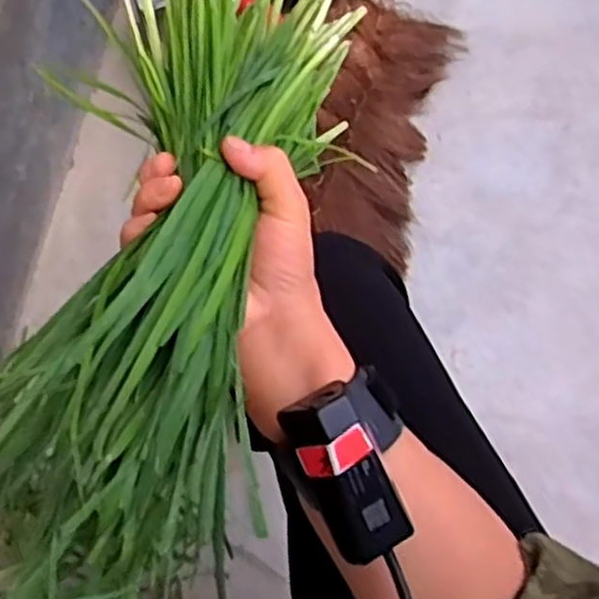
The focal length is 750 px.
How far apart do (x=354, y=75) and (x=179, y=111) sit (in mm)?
540

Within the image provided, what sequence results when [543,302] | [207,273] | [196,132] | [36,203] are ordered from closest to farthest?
[207,273], [196,132], [36,203], [543,302]

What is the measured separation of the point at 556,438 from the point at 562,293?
0.166m

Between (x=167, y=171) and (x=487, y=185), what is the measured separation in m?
0.673

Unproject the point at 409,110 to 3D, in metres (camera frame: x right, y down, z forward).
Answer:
(0.137, -0.238, 0.945)

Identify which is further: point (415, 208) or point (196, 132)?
point (415, 208)

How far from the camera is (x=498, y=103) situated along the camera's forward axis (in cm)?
97.6

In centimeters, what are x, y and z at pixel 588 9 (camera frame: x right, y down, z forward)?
(39.4, -39.8, 103.9)

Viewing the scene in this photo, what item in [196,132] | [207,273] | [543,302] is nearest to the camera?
[207,273]

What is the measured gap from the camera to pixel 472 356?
894mm

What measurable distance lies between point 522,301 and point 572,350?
75 mm

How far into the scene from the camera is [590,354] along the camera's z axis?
908mm

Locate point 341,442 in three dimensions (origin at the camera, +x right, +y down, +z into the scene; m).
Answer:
(0.016, 0.057, 0.320)

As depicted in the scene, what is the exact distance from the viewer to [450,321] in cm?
90.0

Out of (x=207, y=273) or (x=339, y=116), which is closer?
(x=207, y=273)

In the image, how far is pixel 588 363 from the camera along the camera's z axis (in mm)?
905

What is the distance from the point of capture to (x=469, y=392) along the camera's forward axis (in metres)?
0.883

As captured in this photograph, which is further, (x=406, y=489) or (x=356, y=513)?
(x=406, y=489)

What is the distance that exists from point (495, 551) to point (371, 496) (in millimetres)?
99

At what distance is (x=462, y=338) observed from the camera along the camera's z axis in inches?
35.32

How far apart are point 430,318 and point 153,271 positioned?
2.076 feet

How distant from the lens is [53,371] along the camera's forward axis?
0.287 metres

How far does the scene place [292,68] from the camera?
378 millimetres
